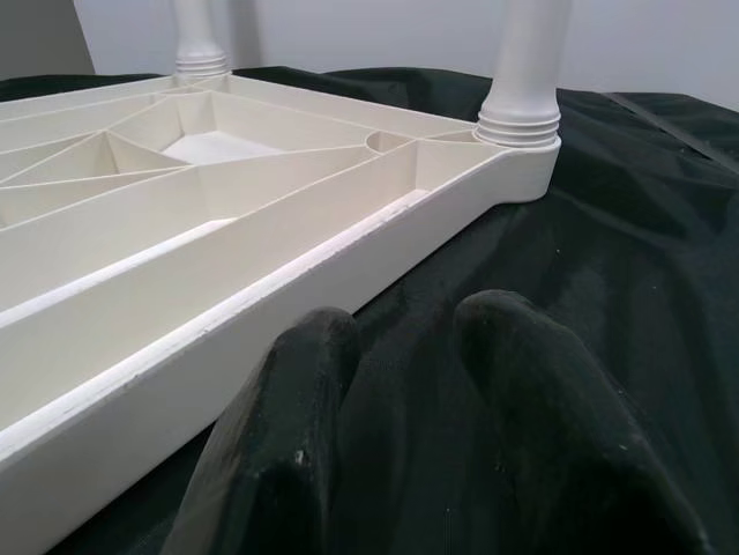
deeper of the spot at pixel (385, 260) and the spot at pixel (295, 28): spot at pixel (295, 28)
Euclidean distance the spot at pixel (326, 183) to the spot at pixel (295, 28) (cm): 39
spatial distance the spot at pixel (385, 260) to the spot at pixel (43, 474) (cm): 12
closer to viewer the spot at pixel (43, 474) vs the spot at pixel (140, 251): spot at pixel (43, 474)
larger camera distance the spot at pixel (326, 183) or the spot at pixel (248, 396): spot at pixel (326, 183)
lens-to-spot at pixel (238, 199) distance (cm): 23
